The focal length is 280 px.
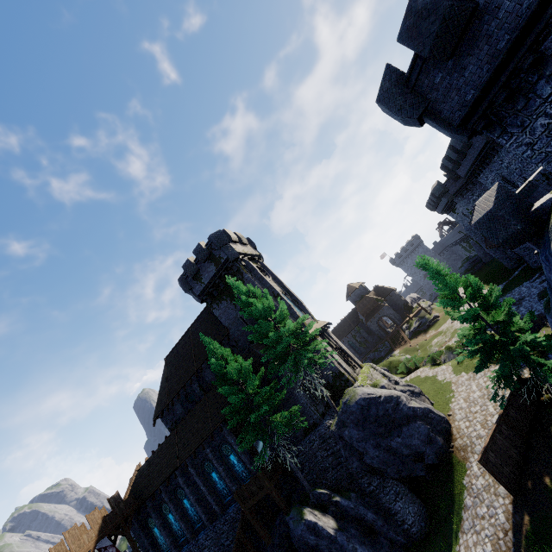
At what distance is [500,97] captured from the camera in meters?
8.45

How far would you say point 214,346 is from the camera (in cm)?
2212

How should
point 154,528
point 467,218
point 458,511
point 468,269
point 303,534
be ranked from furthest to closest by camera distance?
1. point 468,269
2. point 467,218
3. point 154,528
4. point 303,534
5. point 458,511

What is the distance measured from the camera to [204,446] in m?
26.0

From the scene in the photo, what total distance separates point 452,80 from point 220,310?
25607 mm

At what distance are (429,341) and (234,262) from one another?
3716 cm

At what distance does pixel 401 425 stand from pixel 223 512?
62.9ft

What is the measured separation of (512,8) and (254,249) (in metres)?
28.6

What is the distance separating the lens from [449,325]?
45.3 meters

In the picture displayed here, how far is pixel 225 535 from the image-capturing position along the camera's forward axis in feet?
81.4

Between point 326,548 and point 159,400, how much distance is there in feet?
79.6

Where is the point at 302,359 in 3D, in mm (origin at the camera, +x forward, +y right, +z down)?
(18609, 1774, 5612)

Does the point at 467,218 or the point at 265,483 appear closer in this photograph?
the point at 265,483

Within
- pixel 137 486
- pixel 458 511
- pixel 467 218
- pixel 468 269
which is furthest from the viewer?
pixel 468 269

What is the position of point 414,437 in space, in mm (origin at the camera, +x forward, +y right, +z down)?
(17781, 8918, 10419)

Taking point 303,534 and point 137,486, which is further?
point 137,486

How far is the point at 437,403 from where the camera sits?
2228 centimetres

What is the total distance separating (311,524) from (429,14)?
80.8 ft

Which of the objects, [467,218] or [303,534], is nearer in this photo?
[303,534]

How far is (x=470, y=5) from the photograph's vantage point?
7.34 meters

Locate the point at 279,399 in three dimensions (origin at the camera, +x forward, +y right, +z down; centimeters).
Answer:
(2170, 24, 973)

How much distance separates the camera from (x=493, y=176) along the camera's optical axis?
28.0 m

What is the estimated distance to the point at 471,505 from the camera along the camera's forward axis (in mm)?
14836
